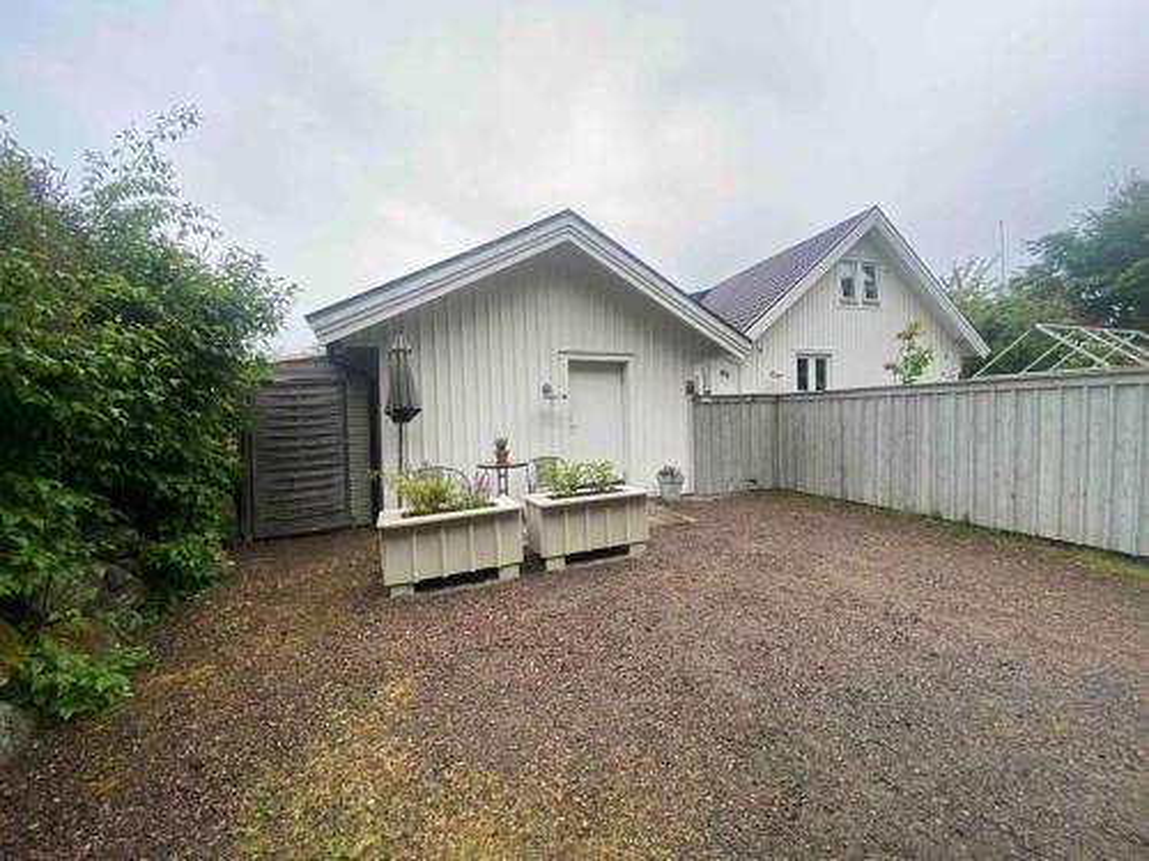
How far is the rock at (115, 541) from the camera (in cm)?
340.7
